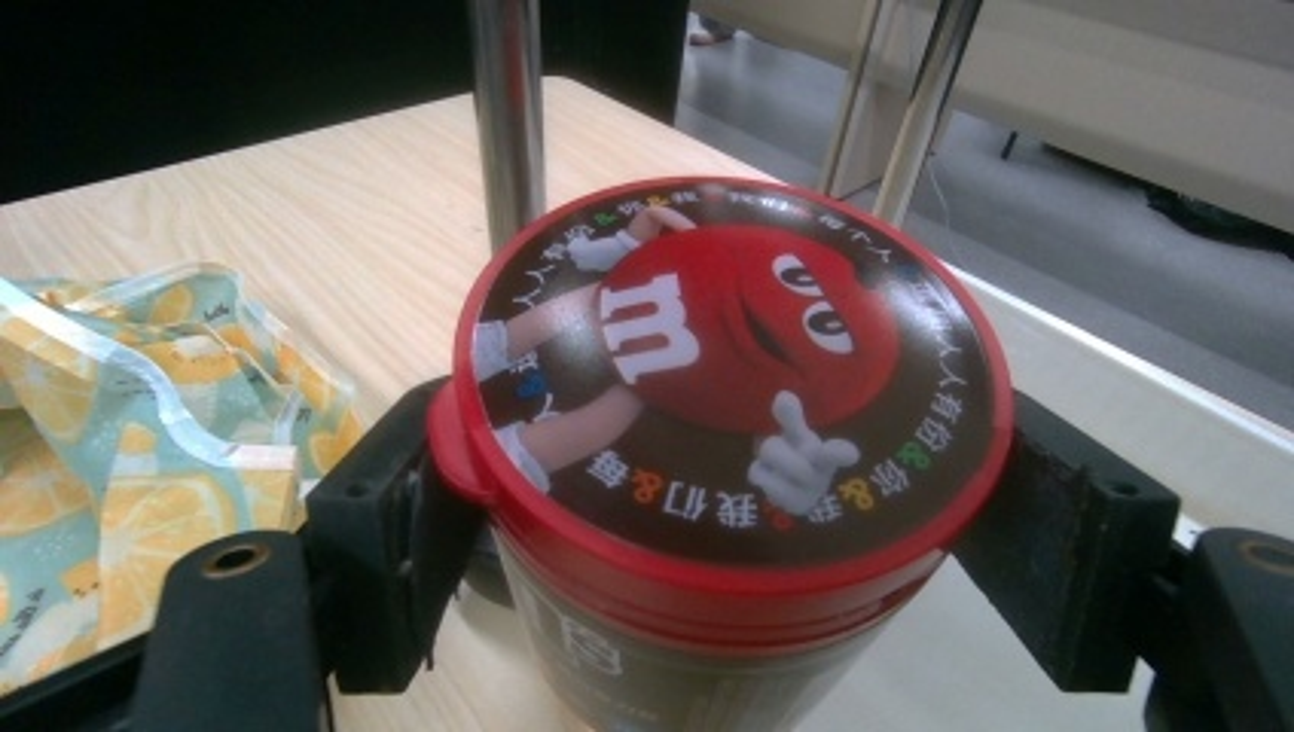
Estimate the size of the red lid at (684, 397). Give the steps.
Physical span: about 6.1 cm
Edge pixels: (460, 323), (984, 497)
Span in the image = sqrt((984 - 460)^2 + (497 - 323)^2) = 552 px
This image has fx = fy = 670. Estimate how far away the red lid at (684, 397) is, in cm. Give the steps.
Distance from the camera = focal length * physical span / span in the image = 670 * 6.1 / 552 = 7.4 cm
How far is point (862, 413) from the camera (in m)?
0.073
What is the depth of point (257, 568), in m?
0.061
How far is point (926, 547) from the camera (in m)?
0.064
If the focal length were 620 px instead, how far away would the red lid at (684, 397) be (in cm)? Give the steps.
Distance from the camera = focal length * physical span / span in the image = 620 * 6.1 / 552 = 6.9 cm
